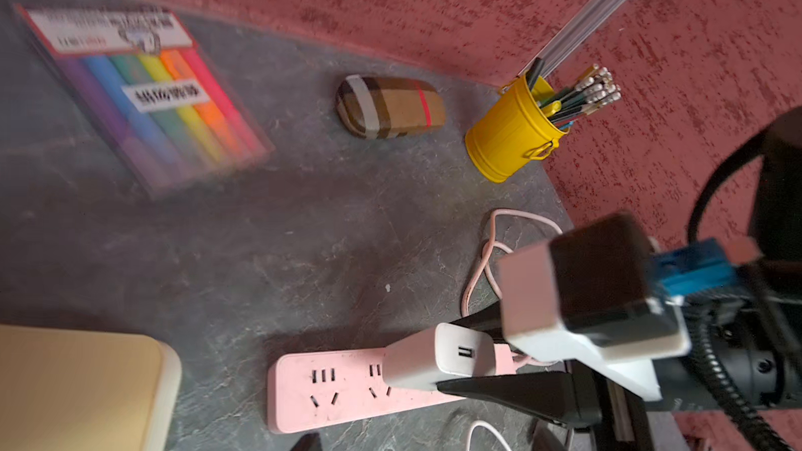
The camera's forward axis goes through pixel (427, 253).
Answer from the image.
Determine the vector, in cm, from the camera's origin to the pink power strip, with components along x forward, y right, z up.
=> 22.5, -6.5, -8.3
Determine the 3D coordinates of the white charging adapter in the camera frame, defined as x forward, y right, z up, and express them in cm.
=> 18.7, 1.2, -5.0
